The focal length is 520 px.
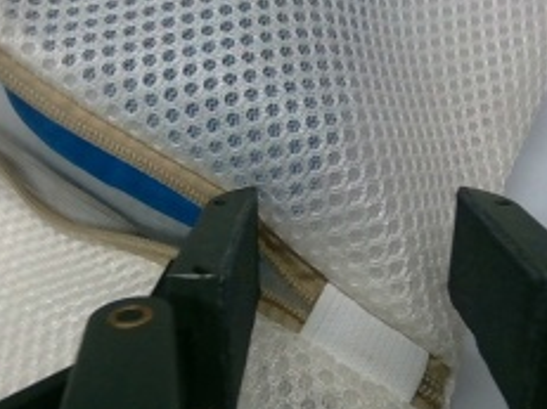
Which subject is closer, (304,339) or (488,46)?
(304,339)

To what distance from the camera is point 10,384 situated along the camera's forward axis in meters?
0.112

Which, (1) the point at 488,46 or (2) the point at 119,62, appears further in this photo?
(1) the point at 488,46

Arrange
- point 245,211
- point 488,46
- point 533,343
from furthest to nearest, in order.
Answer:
point 488,46 > point 245,211 > point 533,343

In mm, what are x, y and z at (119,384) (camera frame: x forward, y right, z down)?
(58, -17, 20)

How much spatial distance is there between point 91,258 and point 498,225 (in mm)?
96

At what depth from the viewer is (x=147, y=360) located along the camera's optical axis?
6.1cm

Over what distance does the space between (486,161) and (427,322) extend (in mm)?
48

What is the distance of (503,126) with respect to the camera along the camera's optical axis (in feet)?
0.426

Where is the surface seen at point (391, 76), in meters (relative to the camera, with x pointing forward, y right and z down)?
(0.123, 0.029, -0.031)

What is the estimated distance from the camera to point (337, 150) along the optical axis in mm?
102

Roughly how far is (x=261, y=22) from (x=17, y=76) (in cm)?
5.1

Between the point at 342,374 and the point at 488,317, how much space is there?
0.094ft

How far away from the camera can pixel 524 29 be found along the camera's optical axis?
14.4 cm

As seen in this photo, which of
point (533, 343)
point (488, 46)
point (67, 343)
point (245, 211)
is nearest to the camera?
point (533, 343)

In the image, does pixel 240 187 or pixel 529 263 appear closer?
pixel 529 263

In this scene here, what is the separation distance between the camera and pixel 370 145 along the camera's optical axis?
106 mm

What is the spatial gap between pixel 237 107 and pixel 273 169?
14mm

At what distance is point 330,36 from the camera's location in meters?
0.126

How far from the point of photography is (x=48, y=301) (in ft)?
0.410

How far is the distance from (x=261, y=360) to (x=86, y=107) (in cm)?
6.0

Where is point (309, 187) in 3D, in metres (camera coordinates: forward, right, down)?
(0.101, 0.007, -0.003)

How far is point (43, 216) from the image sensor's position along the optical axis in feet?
0.459
